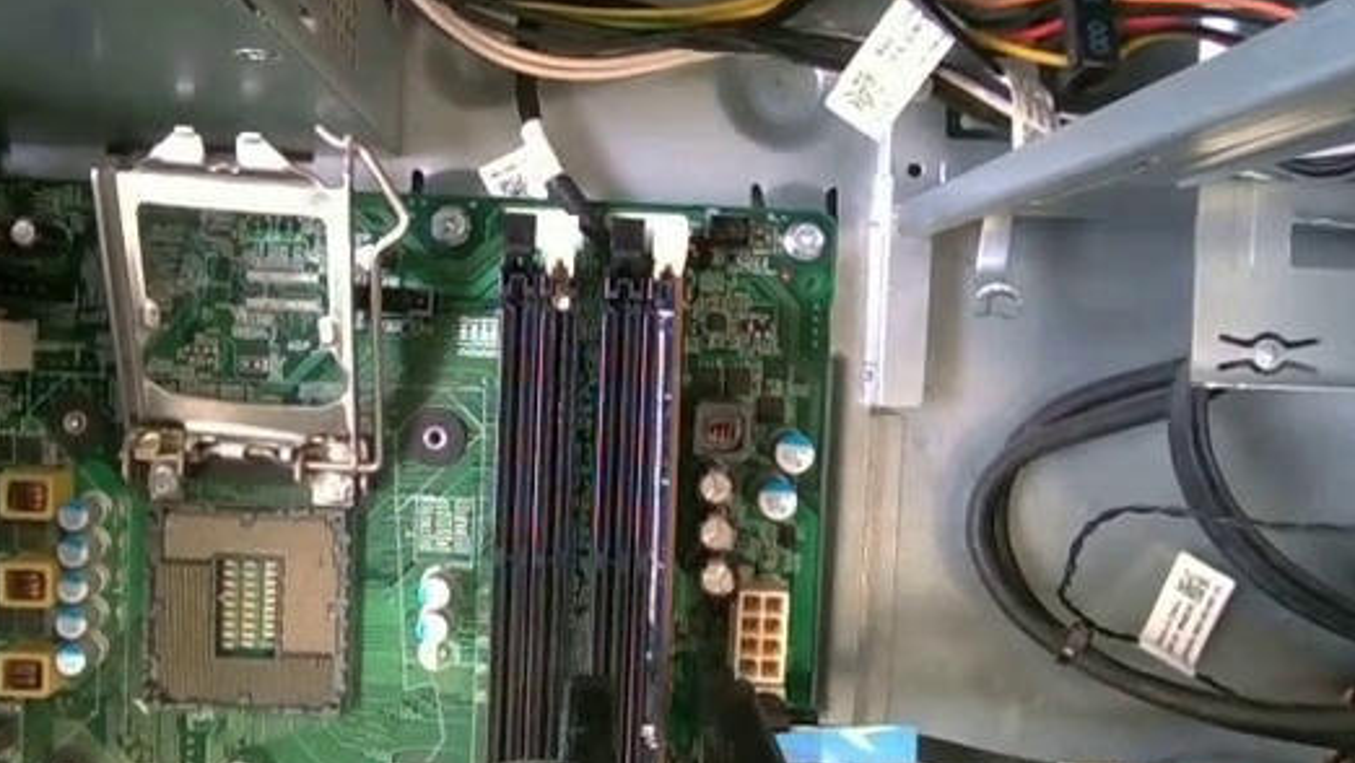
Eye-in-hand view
* **width of the empty CPU socket:** 4.0 centimeters
* **distance camera to the ram:** 20.0 centimeters
* **viewer distance to the empty CPU socket:** 21.3 centimeters
* **the ram at (x=660, y=481) → the empty CPU socket at (x=247, y=618) length:** 9.1 centimeters
